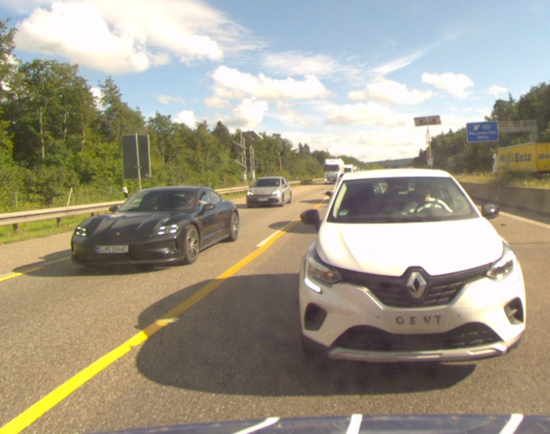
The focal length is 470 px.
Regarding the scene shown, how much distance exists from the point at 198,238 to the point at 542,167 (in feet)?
139

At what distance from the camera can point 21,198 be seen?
27.2m

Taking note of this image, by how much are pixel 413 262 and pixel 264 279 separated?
185 inches

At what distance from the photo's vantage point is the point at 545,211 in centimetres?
1436

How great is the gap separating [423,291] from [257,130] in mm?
49380

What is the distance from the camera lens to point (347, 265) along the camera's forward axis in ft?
11.9

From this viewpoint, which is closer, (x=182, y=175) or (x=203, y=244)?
(x=203, y=244)

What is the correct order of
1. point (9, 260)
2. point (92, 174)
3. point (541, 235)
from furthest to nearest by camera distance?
point (92, 174)
point (9, 260)
point (541, 235)

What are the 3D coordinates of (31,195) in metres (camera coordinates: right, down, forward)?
(-13.01, -1.35, 29.34)

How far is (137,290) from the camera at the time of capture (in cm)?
782

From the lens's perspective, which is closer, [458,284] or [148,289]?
[458,284]

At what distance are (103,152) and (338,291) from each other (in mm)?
41213

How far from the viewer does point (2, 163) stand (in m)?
28.5

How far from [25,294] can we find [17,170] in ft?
78.8

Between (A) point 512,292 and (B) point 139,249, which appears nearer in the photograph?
(A) point 512,292

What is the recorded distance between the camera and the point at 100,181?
39.3 metres

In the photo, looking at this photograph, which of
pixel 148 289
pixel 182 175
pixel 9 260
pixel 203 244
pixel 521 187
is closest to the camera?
pixel 148 289

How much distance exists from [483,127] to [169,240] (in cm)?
6846

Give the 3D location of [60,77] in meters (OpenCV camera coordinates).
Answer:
(-34.43, -23.73, 85.57)

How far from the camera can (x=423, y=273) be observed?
335 centimetres

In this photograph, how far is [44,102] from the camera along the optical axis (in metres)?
82.7

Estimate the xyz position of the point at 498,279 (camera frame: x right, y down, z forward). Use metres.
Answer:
(1.62, 0.45, 3.20)

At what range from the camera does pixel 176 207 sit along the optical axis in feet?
38.3
